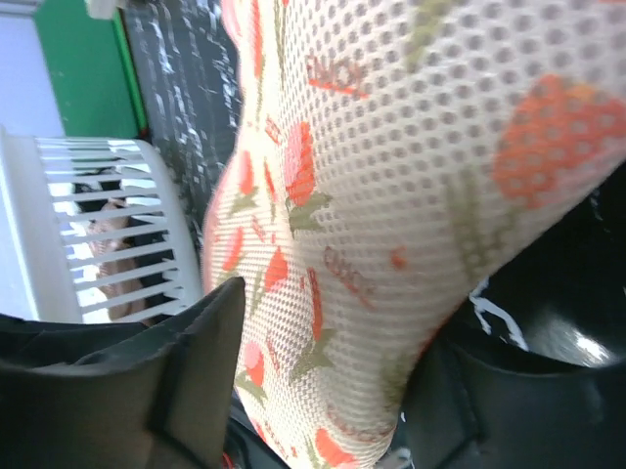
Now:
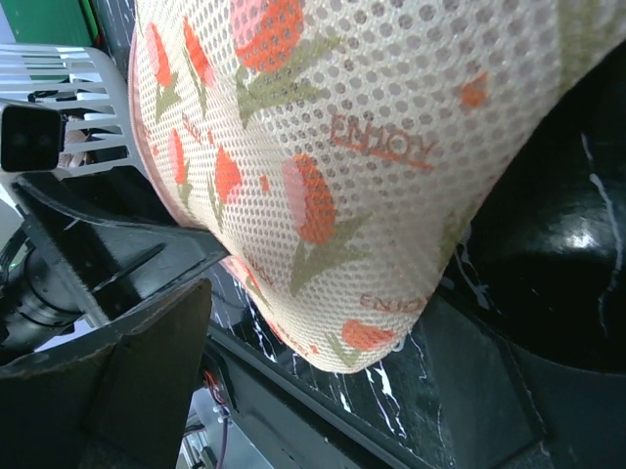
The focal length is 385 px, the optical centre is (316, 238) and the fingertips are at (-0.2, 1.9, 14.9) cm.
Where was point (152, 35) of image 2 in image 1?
[244, 158]
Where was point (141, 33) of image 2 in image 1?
[237, 154]
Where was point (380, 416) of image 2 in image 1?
out of view
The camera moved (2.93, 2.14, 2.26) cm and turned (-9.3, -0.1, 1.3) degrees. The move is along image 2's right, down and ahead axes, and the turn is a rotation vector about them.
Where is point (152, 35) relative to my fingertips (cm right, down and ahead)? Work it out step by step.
In image 1: (244, 158)
Lens distortion: small
Corrected for the turn = (244, 158) rotated by (9.3, 0.1, -1.3) degrees = (239, 92)
Parallax in x = 239 - 152 = 87 px
Pixels from centre = 239 - 316 = -77 px
Depth = (focal length * move right - pixels from centre * move ahead) / parallax = (385 * 2.93 - (-77) * 2.26) / 87 = (1128.05 - (-174.02)) / 87 = 1302.07 / 87 = 15.0 cm
Right of the camera ≈ -6.5 cm
Down from the camera ≈ -8.1 cm
From the fingertips = (right, down, depth) - fingertips = (-6.5, -8.1, 15.0) - (-0.2, 1.9, 14.9) = (-6.3, -10.0, 0.1) cm
Would closing now pinch that exact spot? no
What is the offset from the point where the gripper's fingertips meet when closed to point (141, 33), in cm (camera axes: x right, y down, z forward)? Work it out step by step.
In image 1: (237, 154)
Lens distortion: small
Corrected for the turn = (237, 154) rotated by (9.3, 0.1, -1.3) degrees = (231, 88)
Parallax in x = 231 - 141 = 90 px
Pixels from centre = 231 - 316 = -85 px
Depth = (focal length * move right - pixels from centre * move ahead) / parallax = (385 * 2.93 - (-85) * 2.26) / 90 = (1128.05 - (-192.1)) / 90 = 1320.15 / 90 = 14.7 cm
Right of the camera ≈ -6.8 cm
Down from the camera ≈ -8.0 cm
From the fingertips = (right, down, depth) - fingertips = (-6.8, -8.0, 14.7) - (-0.2, 1.9, 14.9) = (-6.6, -9.9, -0.2) cm
Would closing now pinch that exact spot? no
